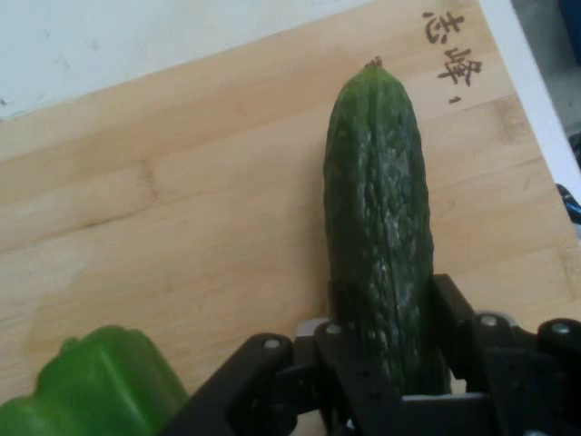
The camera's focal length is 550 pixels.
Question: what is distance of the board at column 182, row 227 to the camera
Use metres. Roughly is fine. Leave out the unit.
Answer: 0.22

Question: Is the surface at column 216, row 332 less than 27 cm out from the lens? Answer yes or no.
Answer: Yes.

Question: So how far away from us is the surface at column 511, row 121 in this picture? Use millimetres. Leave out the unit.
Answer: 214

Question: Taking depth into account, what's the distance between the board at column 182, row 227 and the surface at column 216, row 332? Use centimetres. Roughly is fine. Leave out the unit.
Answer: 4

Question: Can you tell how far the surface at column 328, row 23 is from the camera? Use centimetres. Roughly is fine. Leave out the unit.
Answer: 23

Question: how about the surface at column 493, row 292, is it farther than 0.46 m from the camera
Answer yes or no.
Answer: No.

